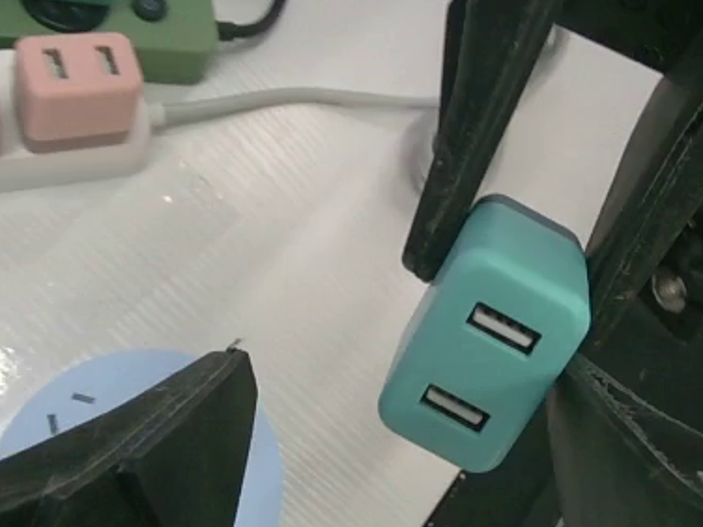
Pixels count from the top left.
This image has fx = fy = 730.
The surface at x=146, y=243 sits 340 mm from the camera.
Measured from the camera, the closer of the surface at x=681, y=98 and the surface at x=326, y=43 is the surface at x=681, y=98.
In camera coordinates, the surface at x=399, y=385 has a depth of 130 mm.
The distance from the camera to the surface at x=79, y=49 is 274 mm.
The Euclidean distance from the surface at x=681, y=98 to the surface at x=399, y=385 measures 75 mm.
